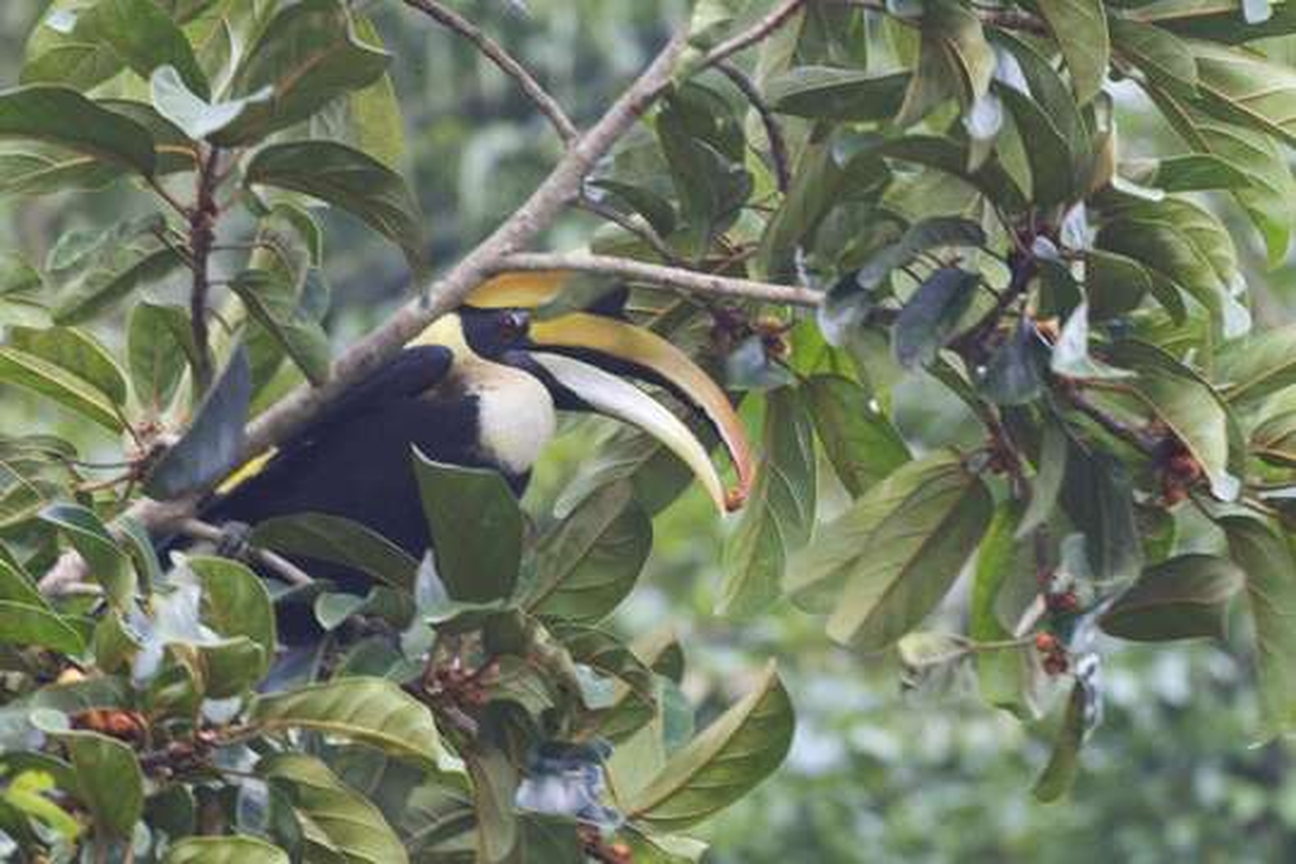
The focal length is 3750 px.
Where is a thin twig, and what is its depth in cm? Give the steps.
Position in the image: (658, 277)
Edges: (502, 258), (822, 298)
Apparent size = sqrt((822 - 502)^2 + (298 - 258)^2) = 322 px
Actual size: about 28.6 cm
Depth = focal length * actual size / apparent size = 3750 * 28.6 / 322 = 333.1 cm
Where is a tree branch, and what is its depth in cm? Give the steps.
Position in the image: (421, 308)
Edges: (46, 591), (680, 49)
Apparent size = sqrt((680 - 46)^2 + (591 - 49)^2) = 834 px
Actual size: about 76.1 cm
Depth = focal length * actual size / apparent size = 3750 * 76.1 / 834 = 342.2 cm
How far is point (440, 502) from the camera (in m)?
3.19
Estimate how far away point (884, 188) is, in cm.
344.4
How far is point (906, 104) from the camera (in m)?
3.25
